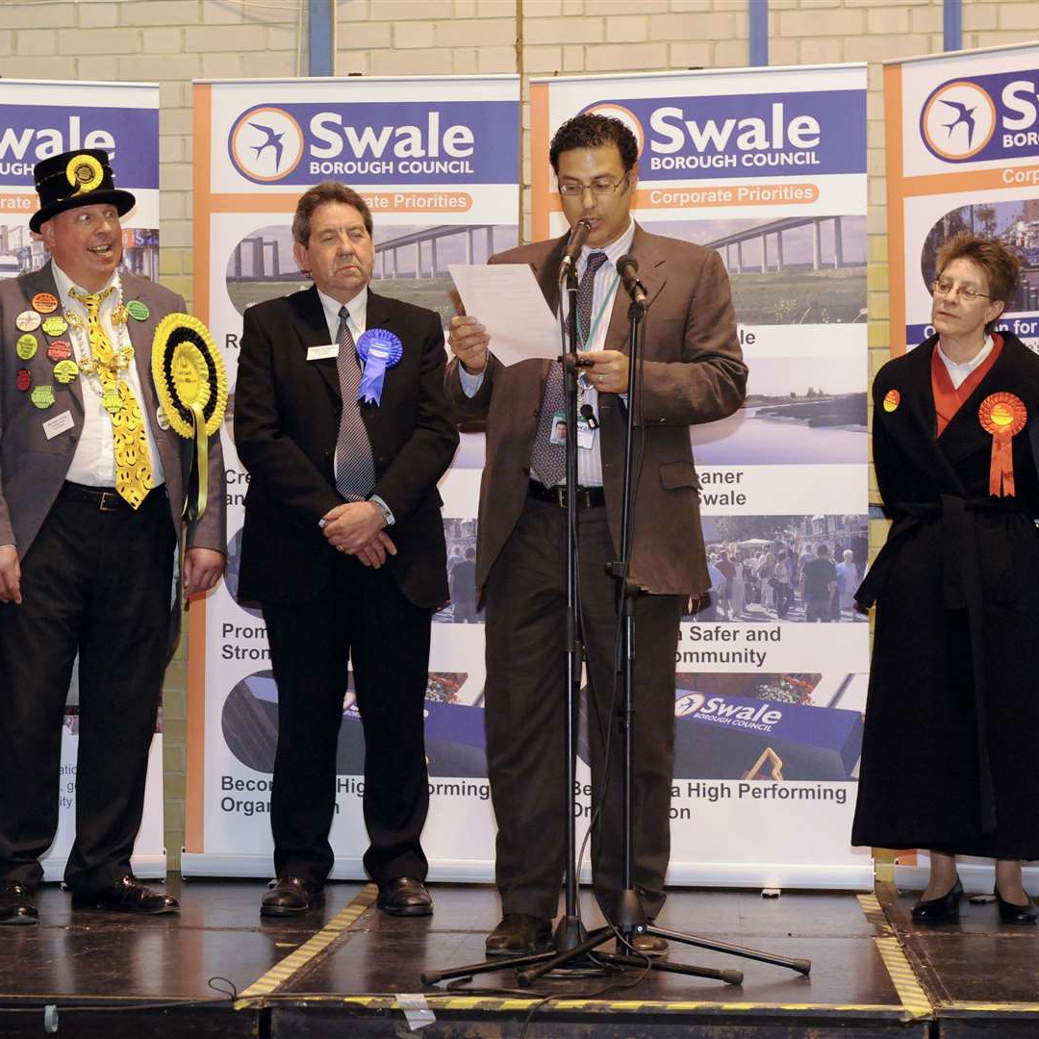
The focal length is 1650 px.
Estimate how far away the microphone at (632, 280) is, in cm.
339.1
